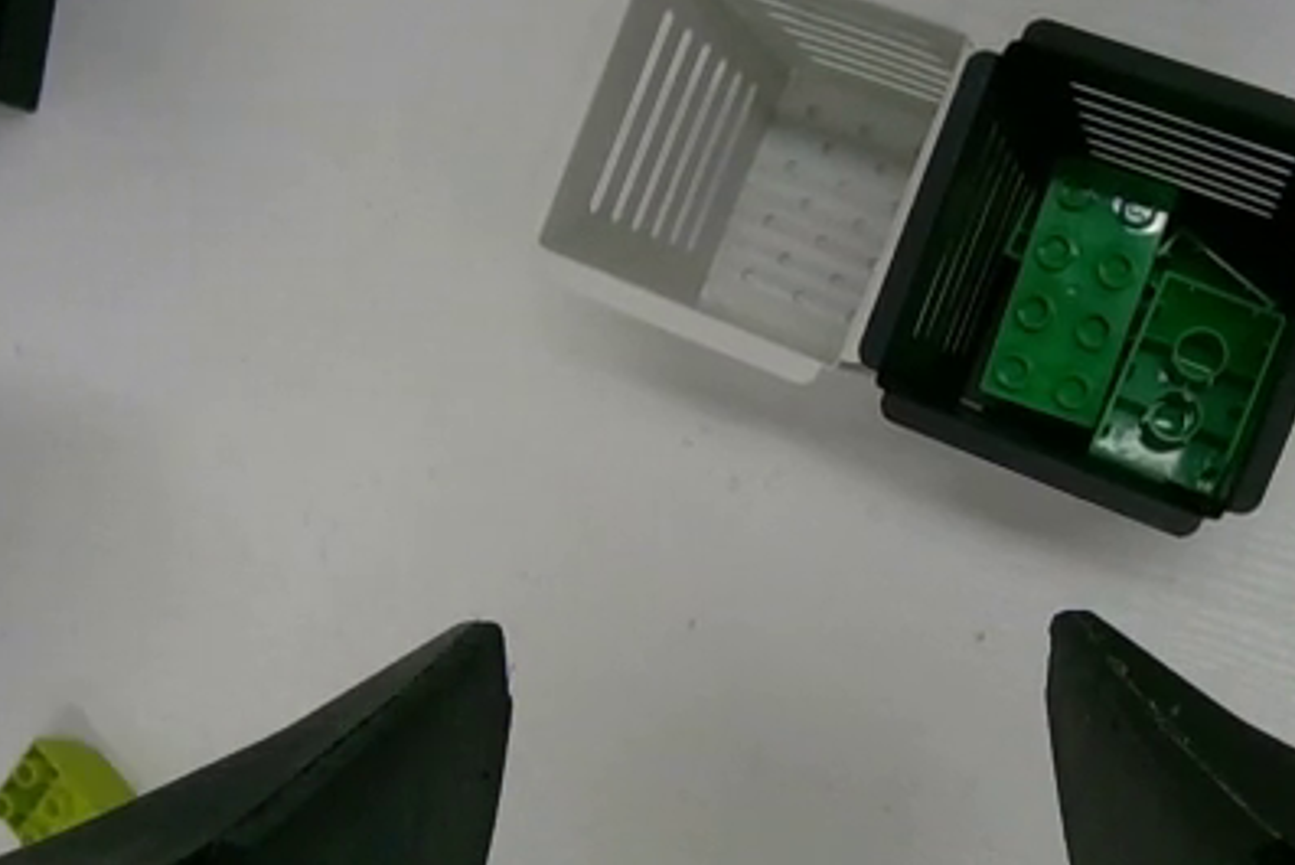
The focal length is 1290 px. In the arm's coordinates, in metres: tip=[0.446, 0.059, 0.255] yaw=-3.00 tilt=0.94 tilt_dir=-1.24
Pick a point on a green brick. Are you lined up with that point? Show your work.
Green brick: pixel (1188, 393)
Spot straight below the gripper: (1006, 577)
Offset right in the picture: about 0.051 m
Offset up in the picture: about 0.045 m
Picture right, in the arm's axes = (cos(yaw), sin(yaw)) = (cos(-3.00), sin(-3.00)) = (-0.990, -0.141)
Picture up, in the arm's axes = (-sin(yaw), cos(yaw)) = (0.141, -0.990)
Move = offset right * picture right + offset up * picture up = 0.051 * (-0.990, -0.141) + 0.045 * (0.141, -0.990) = (-0.044, -0.052) m
New position = tip + move = (0.446, 0.059) + (-0.044, -0.052) = (0.402, 0.007) m
Distance to move = sqrt((-0.044)^2 + (-0.052)^2) = 0.068 m
Lined up (within 0.02 m)? 0.068 >= 0.02, so no
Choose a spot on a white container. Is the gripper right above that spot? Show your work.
White container: pixel (761, 122)
Spot straight below the gripper: (1006, 577)
Offset right in the picture: about -0.067 m
Offset up in the picture: about 0.132 m
Picture right, in the arm's axes = (cos(yaw), sin(yaw)) = (cos(-3.00), sin(-3.00)) = (-0.990, -0.141)
Picture up, in the arm's axes = (-sin(yaw), cos(yaw)) = (0.141, -0.990)
Move = offset right * picture right + offset up * picture up = -0.067 * (-0.990, -0.141) + 0.132 * (0.141, -0.990) = (0.085, -0.121) m
New position = tip + move = (0.446, 0.059) + (0.085, -0.121) = (0.531, -0.062) m
Distance to move = sqrt(0.085^2 + (-0.121)^2) = 0.148 m
Lined up (within 0.02 m)? 0.148 >= 0.02, so no
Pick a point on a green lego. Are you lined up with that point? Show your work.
Green lego: pixel (57, 785)
Spot straight below the gripper: (1006, 577)
Offset right in the picture: about -0.320 m
Offset up in the picture: about -0.071 m
Picture right, in the arm's axes = (cos(yaw), sin(yaw)) = (cos(-3.00), sin(-3.00)) = (-0.990, -0.141)
Picture up, in the arm's axes = (-sin(yaw), cos(yaw)) = (0.141, -0.990)
Move = offset right * picture right + offset up * picture up = -0.320 * (-0.990, -0.141) + (-0.071) * (0.141, -0.990) = (0.307, 0.115) m
New position = tip + move = (0.446, 0.059) + (0.307, 0.115) = (0.753, 0.174) m
Distance to move = sqrt(0.307^2 + 0.115^2) = 0.328 m
Lined up (within 0.02 m)? 0.328 >= 0.02, so no
